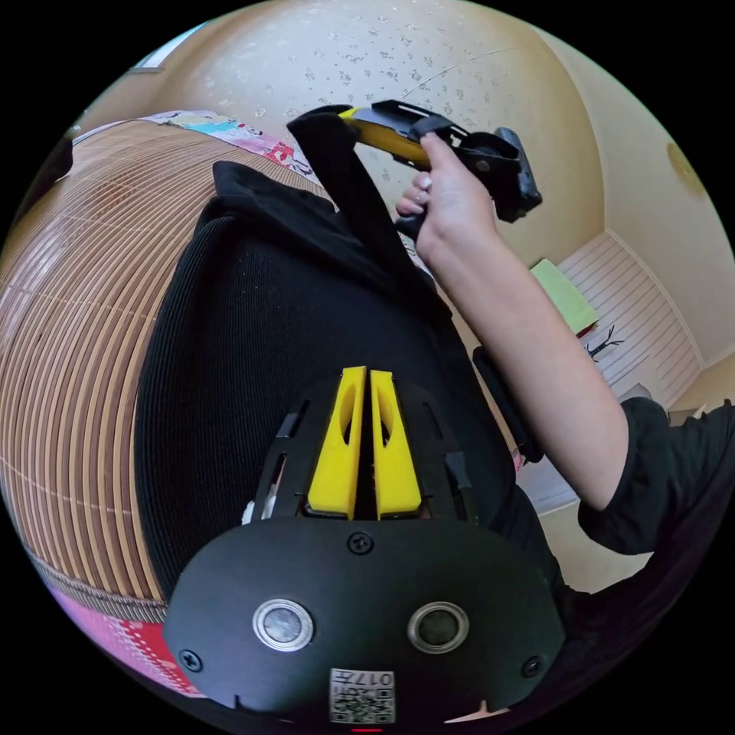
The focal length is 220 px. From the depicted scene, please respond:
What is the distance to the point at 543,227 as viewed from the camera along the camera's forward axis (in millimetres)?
1386

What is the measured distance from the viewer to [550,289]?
167.3 cm

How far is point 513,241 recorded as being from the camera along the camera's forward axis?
5.023 ft

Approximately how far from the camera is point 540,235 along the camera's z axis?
146.6cm
